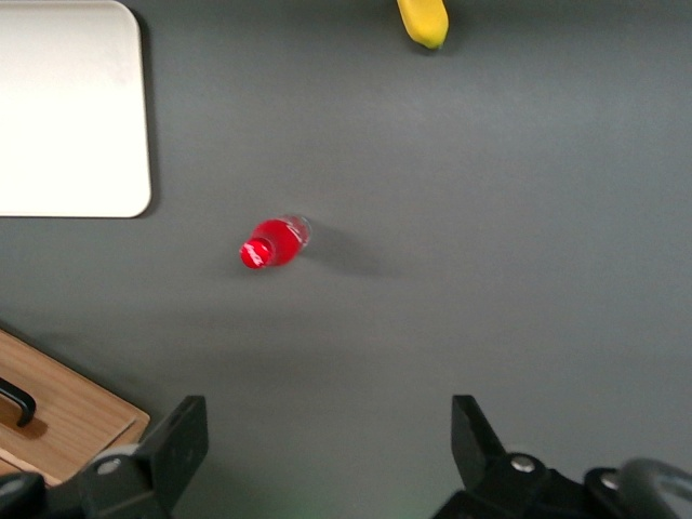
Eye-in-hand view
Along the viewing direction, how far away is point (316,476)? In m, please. I'd say 0.63 metres.
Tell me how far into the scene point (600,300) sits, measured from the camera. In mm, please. That's 569 millimetres.
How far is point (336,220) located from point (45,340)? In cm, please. Just about 46 centimetres.
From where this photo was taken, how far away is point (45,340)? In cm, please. It's about 60 centimetres away.
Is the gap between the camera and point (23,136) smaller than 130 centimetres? Yes
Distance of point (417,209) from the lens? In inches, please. About 22 inches from the camera.
